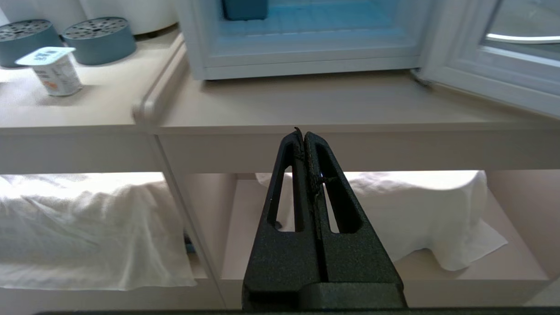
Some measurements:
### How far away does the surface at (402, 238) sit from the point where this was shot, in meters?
roughly 0.756 meters

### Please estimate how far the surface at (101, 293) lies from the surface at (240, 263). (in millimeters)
roughly 397 millimeters

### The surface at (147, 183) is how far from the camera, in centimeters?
roughly 71.0 centimeters

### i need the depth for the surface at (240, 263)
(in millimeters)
roughly 793 millimeters

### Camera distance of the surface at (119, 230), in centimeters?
roughly 74.4 centimeters

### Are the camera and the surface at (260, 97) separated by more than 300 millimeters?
yes

